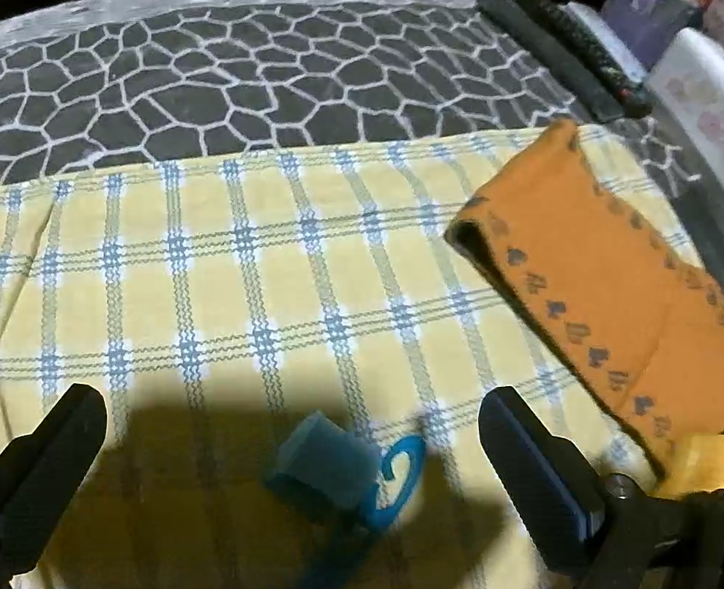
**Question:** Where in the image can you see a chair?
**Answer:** I can't answer that: there isn't a chair in the photo.

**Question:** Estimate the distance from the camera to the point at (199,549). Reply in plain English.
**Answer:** I'd estimate 13.2 centimeters.

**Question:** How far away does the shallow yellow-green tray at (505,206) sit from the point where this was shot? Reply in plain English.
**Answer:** I don't see the shallow yellow-green tray anywhere in the frame.

